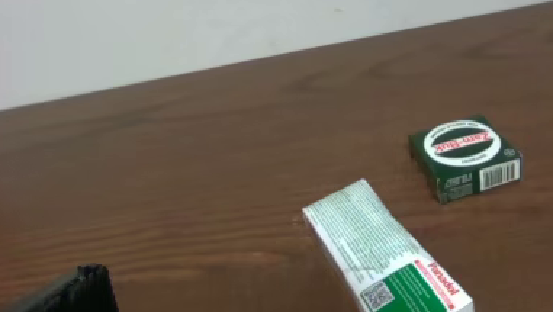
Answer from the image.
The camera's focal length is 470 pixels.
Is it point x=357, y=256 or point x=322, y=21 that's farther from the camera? Point x=322, y=21
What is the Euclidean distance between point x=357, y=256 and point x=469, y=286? 69 mm
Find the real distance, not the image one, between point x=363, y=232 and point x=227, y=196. 149 mm
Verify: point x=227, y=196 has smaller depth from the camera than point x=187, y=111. Yes
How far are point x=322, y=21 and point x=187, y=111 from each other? 201 mm
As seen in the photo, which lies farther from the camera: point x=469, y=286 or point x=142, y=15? Point x=142, y=15
